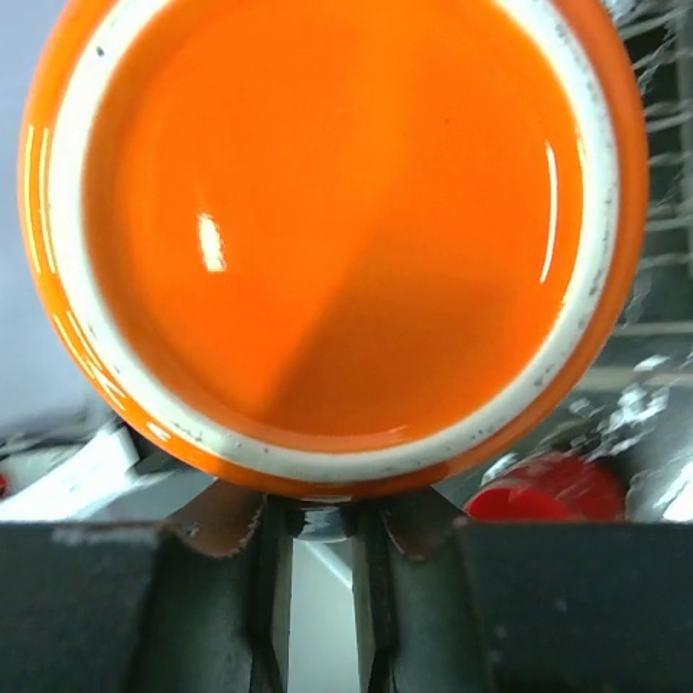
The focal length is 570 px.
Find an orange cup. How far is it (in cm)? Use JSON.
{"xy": [331, 230], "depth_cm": 8.4}
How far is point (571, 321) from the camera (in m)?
0.085
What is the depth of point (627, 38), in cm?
33.9
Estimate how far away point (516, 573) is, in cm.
3.2
